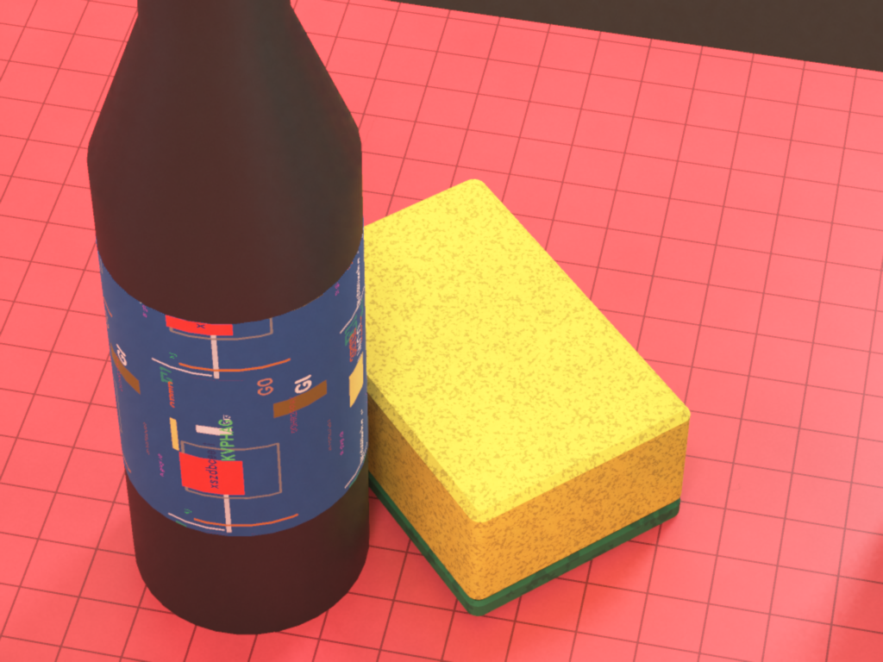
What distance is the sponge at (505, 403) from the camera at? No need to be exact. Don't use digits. Six hundred eighty-nine millimetres
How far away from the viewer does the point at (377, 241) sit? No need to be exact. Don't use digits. Seven hundred twenty-six millimetres
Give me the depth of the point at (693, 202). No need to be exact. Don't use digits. Seven hundred ninety-four millimetres
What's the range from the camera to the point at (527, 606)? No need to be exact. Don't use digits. Six hundred ninety-nine millimetres
